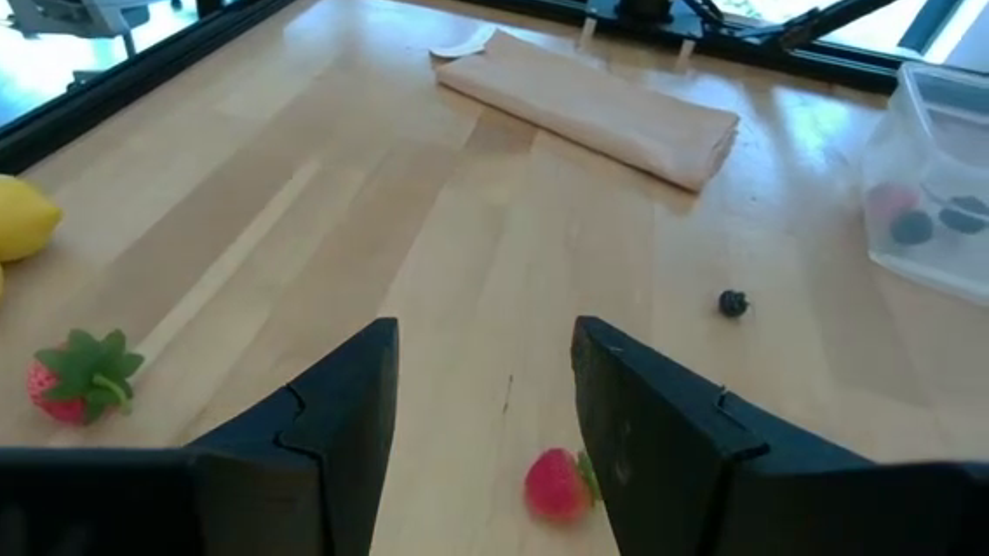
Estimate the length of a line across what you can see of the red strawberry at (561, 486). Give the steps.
Physical size ≈ 3.0 cm
Opposite edges: (561, 448), (561, 522)
Size in the image = 522 - 448 = 74 px
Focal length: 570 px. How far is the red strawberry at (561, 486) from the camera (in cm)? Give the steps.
Distance from the camera = focal length * physical size / size in the image = 570 * 3.0 / 74 = 23.1 cm
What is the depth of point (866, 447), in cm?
26.6
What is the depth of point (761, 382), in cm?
28.9
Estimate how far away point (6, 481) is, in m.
0.04
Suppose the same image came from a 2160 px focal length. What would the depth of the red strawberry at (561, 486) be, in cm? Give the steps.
Distance from the camera = focal length * physical size / size in the image = 2160 * 3.0 / 74 = 87.6 cm
